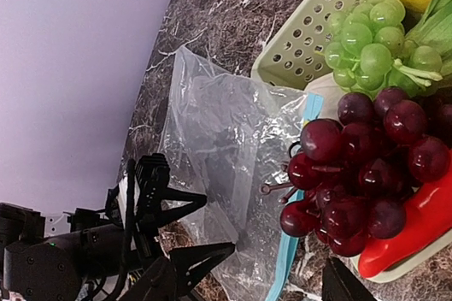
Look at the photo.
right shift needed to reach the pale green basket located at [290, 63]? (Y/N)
Y
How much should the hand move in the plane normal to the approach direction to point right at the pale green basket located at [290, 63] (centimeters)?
4.0 centimeters right and 2.2 centimeters up
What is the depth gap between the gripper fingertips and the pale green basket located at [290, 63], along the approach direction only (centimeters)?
About 21.0 centimeters
